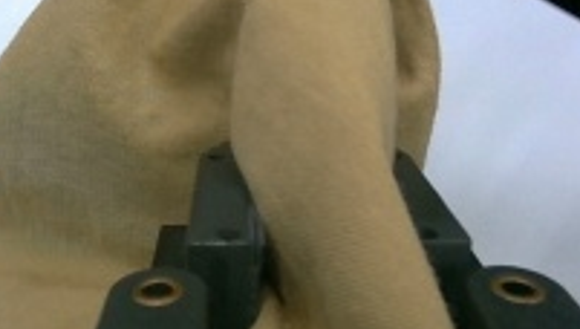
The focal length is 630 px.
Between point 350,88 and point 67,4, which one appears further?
point 67,4

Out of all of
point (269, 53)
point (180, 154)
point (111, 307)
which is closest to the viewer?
point (111, 307)

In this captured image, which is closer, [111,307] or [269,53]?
[111,307]

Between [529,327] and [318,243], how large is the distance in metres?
0.025

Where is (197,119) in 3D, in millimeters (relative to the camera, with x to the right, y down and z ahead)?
(-18, -9, 119)

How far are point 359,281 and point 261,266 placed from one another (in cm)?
1.6

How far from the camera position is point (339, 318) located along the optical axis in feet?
0.244

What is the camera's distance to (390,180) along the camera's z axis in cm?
8.2

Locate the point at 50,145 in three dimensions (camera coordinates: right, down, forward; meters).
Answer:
(-0.049, -0.004, 0.125)

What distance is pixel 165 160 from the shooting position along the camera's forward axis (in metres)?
0.118

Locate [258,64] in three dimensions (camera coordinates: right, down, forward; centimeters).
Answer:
(-0.5, -1.5, 9.2)

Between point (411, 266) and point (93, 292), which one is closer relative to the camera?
point (411, 266)

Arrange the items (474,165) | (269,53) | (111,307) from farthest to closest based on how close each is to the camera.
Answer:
(474,165), (269,53), (111,307)

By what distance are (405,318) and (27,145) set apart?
9.1cm

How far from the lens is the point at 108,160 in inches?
4.76

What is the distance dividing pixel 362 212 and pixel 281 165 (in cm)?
1.3

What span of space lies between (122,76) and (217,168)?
0.039m

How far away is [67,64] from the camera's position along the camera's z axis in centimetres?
12.3

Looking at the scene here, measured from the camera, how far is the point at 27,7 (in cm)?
34.1

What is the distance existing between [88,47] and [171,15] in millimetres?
19

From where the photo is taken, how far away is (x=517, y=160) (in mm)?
359

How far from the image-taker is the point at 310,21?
0.093 m

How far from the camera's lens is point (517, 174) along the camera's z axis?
35.2cm
